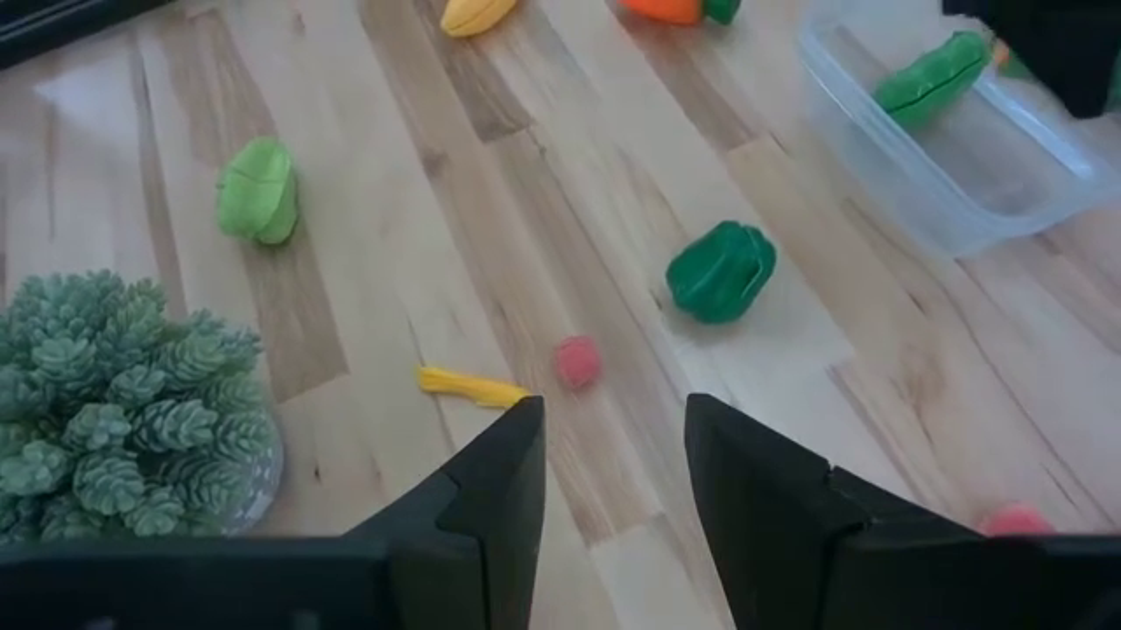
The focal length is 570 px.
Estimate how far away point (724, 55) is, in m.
0.396
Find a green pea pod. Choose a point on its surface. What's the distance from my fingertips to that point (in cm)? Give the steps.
Where the fingertips would meet: at (618, 415), depth ≈ 10.9 cm
Green pea pod: at (916, 93), depth ≈ 33.3 cm
Ahead = object depth - fingertip depth = 33.3 - 10.9 = 22.4 cm
Right of the fingertips ≈ 19.8 cm
Down from the fingertips ≈ -15.2 cm
Total distance = sqrt(ahead^2 + right^2 + down^2) = sqrt(22.4^2 + 19.8^2 + (-15.2)^2) = 33.5 cm
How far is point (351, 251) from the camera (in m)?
0.370
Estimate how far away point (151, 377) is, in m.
0.229
